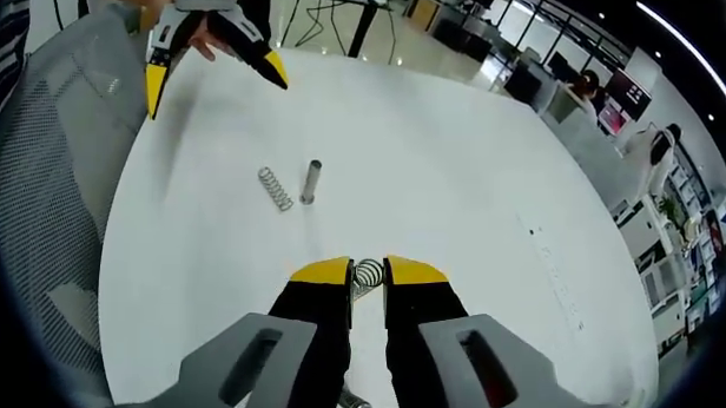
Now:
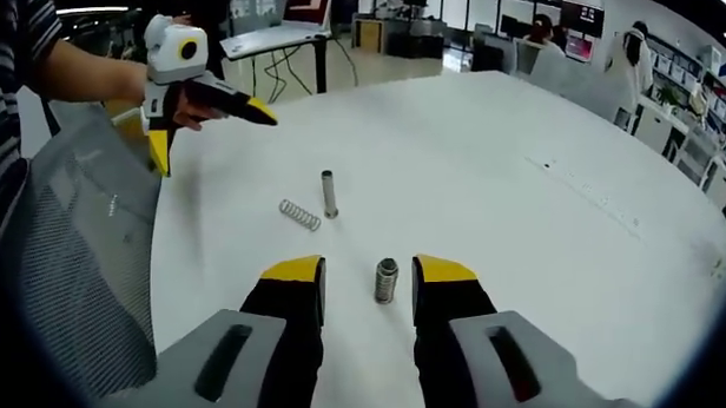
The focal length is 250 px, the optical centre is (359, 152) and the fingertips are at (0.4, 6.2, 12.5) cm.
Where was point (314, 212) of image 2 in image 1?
[289, 193]
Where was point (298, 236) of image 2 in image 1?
[267, 210]
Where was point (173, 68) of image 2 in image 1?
out of view
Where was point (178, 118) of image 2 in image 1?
[193, 42]
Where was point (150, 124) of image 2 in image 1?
[153, 54]
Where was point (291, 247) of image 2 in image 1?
[259, 219]
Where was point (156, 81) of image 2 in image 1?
[176, 5]
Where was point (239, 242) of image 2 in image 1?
[207, 194]
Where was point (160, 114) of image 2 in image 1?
[167, 46]
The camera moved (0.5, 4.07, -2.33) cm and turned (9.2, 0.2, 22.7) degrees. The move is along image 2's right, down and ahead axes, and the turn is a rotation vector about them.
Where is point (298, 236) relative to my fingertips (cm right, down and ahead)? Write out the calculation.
In image 1: (267, 210)
Lens distortion: small
Corrected for the turn = (267, 210) rotated by (-9.2, -0.2, -22.7) degrees = (300, 288)
Shift in y = 288 - 236 = 52 px
Pixels from centre = 288 - 152 = 136 px
Depth = (focal length * move down - pixels from centre * move ahead) / shift = (250 * 4.07 - 136 * (-2.33)) / 52 = (1017.5 - (-316.88)) / 52 = 1334.38 / 52 = 25.7 cm
Right of the camera: about -6.7 cm
Down from the camera: about 9.2 cm
Offset = (right, down, depth) - fingertips = (-6.7, 9.2, 25.7) - (0.4, 6.2, 12.5) = (-7.1, 3.0, 13.2) cm
Between the fingers? no
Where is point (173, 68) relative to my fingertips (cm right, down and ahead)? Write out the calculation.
In image 1: out of view, so can't triangulate
Depth by eye: about 17.6 cm
Right of the camera: about -17.3 cm
Down from the camera: about -7.8 cm
Offset = (right, down, depth) - fingertips = (-17.3, -7.8, 17.6) - (0.4, 6.2, 12.5) = (-17.7, -14.0, 5.1) cm
Between the fingers? no
